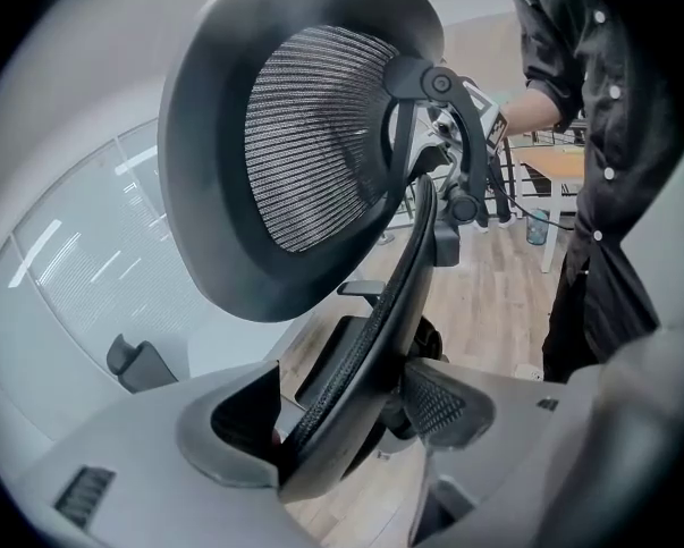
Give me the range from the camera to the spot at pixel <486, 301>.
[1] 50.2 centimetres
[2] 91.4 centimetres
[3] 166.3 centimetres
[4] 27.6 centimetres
[2] 91.4 centimetres

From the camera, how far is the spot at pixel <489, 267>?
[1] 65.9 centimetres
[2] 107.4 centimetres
[2] 107.4 centimetres

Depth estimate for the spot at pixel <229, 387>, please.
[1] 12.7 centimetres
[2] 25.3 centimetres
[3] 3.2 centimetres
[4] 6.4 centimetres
[4] 6.4 centimetres

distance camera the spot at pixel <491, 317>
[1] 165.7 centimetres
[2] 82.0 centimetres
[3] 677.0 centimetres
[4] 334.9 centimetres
[2] 82.0 centimetres

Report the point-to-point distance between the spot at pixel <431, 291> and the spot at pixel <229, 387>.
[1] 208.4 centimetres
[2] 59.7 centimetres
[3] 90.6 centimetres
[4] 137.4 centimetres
[4] 137.4 centimetres

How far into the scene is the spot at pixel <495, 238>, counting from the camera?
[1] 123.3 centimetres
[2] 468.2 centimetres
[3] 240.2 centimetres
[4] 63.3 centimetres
[1] 123.3 centimetres

